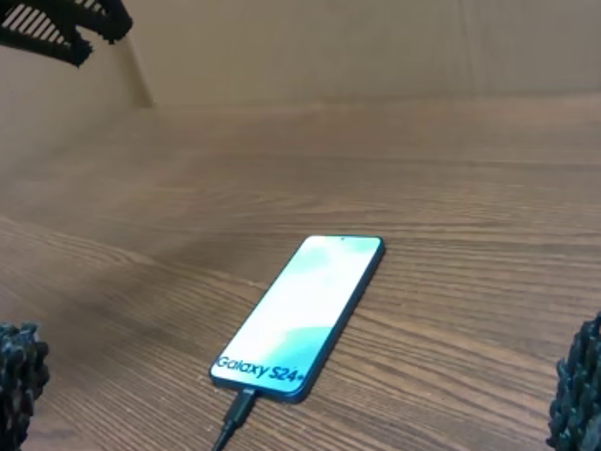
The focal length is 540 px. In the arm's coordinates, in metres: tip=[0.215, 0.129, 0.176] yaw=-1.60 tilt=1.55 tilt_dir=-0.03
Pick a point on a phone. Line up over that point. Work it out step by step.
Phone: at (299, 316)
Spot straight below the gripper: below the image
Gap right in the image ≈ -0.061 m
Gap up in the image ≈ 0.226 m
Image right, in the arm's axes = (cos(yaw), sin(yaw)) = (cos(-1.60), sin(-1.60)) = (-0.029, -1.000)
Image up, in the arm's axes = (-sin(yaw), cos(yaw)) = (1.000, -0.029)
Move = gap right * image right + gap up * image up = -0.061 * (-0.029, -1.000) + 0.226 * (1.000, -0.029) = (0.228, 0.054) m
Goal = tip + move = (0.215, 0.129) + (0.228, 0.054) = (0.443, 0.183) m
Distance to move = sqrt(0.228^2 + 0.054^2) = 0.234 m
Already lined up (within 0.02 m)? 0.234 >= 0.02, so no
